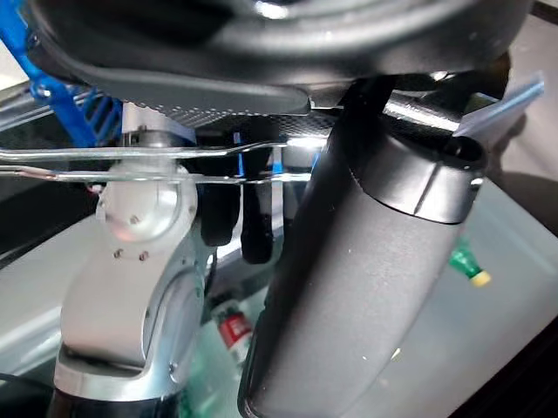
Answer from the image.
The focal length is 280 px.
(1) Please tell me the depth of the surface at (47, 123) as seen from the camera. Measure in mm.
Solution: 535 millimeters.
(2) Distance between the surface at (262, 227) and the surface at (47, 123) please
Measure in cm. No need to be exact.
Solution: 60 centimeters.
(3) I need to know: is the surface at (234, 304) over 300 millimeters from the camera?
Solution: Yes.
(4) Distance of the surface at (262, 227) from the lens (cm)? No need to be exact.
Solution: 18 centimeters.
